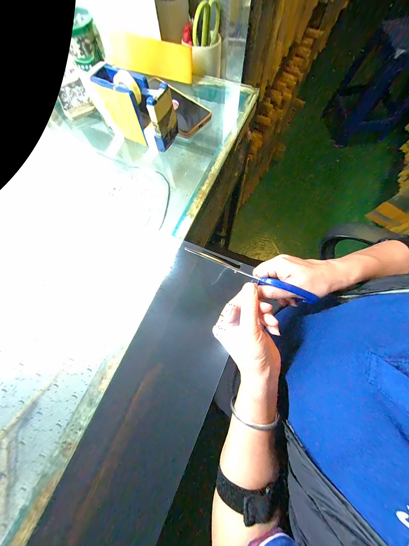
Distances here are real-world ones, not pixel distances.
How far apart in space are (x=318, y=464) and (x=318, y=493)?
17mm

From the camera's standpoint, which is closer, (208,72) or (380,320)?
(380,320)

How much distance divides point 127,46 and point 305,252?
1.159 meters

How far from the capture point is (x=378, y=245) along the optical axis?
10.64 inches

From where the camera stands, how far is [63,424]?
21.9cm

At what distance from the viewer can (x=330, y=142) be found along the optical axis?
110.5cm

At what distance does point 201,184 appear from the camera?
317 mm

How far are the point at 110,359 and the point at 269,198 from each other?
116.2 cm

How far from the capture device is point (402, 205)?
76.6 cm

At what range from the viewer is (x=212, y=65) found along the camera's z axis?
1.281 feet

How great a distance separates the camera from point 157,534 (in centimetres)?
21.8

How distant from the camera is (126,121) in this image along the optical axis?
0.307 meters

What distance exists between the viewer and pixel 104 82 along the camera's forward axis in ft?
0.889

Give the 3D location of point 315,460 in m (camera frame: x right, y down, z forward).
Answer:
(0.096, 0.162, 0.154)

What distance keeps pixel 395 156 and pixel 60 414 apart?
5.720 ft

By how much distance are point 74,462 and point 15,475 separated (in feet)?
0.737

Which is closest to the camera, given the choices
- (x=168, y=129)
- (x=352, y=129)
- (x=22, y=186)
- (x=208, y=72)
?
(x=168, y=129)

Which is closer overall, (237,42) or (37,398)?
(37,398)

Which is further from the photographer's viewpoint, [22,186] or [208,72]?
[22,186]

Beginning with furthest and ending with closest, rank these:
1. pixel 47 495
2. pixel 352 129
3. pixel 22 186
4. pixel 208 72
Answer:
1. pixel 352 129
2. pixel 22 186
3. pixel 208 72
4. pixel 47 495

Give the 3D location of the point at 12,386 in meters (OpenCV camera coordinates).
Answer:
(-0.251, 0.148, 0.232)

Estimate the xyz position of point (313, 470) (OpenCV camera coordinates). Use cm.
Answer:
(9.3, 16.9, 15.3)

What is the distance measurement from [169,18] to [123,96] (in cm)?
32.6
